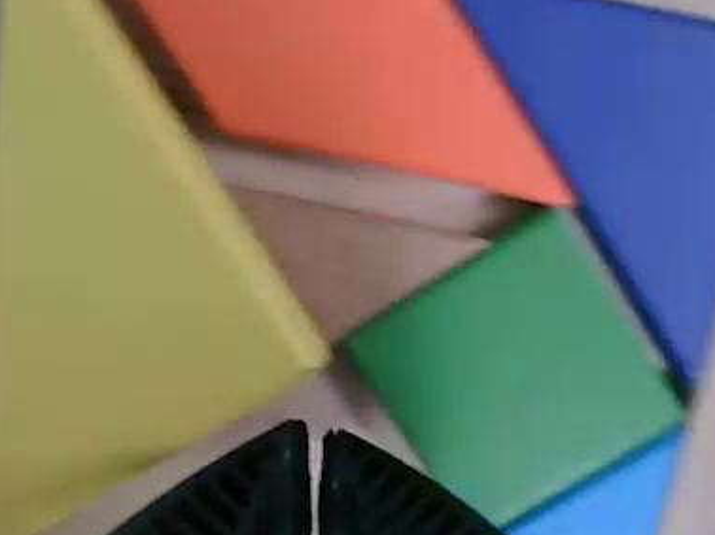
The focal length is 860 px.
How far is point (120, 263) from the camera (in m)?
0.119
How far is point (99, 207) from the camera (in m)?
0.118
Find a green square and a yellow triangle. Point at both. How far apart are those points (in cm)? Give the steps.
Green square: pixel (515, 375), depth ~ 12.9 cm
Yellow triangle: pixel (142, 324), depth ~ 12.0 cm
Offset in the image plane ~ 5.5 cm
Depth offset = 12.9 - 12.0 = 0.9 cm
Distance = sqrt(offset in the image plane**2 + depth offset**2) = sqrt(5.5**2 + 0.9**2) = 5.6 cm
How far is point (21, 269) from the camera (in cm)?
12.4
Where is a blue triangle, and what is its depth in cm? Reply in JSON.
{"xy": [651, 103], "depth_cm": 11.7}
